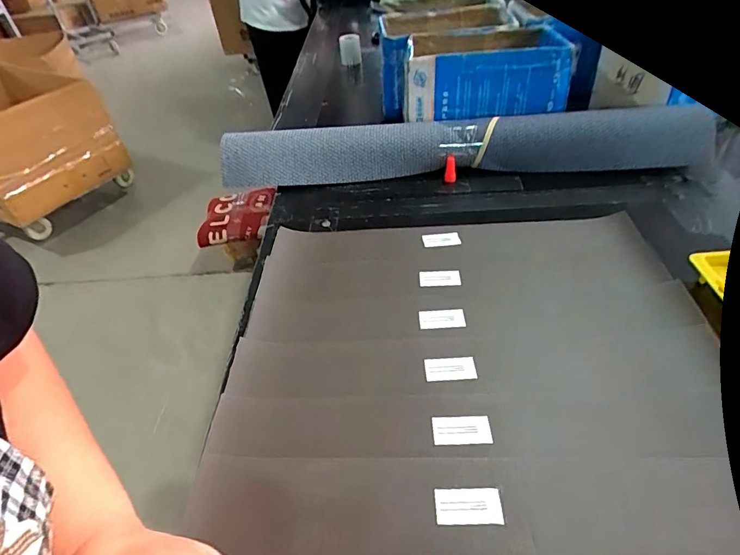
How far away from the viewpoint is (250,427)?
15.91 inches

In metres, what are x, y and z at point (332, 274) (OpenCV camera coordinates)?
(-0.049, -0.004, 0.572)

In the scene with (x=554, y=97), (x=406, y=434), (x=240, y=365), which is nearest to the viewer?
(x=406, y=434)

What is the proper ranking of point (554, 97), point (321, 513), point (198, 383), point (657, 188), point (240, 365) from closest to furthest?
point (321, 513) → point (240, 365) → point (657, 188) → point (554, 97) → point (198, 383)

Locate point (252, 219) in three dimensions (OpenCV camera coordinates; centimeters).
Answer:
(-47.8, -23.5, 177.6)

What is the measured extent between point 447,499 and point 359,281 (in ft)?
0.927

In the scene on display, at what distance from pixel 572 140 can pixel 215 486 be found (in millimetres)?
713

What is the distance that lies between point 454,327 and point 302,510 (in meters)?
0.245

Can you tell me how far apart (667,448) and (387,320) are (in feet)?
0.932

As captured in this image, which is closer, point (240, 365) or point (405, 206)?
point (240, 365)

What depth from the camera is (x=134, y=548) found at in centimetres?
26.2

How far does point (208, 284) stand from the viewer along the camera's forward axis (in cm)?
183.4

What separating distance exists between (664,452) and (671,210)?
0.411 meters

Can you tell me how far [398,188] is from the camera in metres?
0.732

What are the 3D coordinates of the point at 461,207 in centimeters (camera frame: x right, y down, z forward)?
(14.4, -11.1, 68.9)

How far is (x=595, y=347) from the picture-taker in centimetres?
45.0

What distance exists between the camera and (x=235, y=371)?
1.483ft

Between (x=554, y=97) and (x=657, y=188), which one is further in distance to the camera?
(x=554, y=97)

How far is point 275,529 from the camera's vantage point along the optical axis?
13.19 inches

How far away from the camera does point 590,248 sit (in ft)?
1.835

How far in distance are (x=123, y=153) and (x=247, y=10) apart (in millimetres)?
916

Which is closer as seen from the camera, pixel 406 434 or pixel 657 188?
pixel 406 434

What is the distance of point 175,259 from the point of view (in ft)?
6.608
